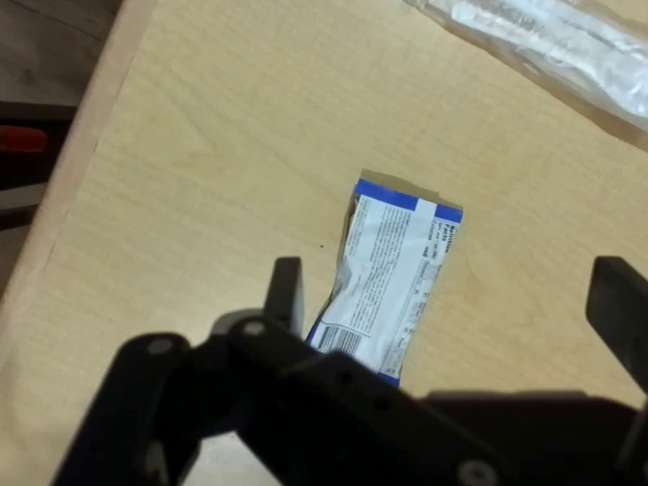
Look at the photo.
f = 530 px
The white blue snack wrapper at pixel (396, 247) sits 35.0 centimeters from the camera.
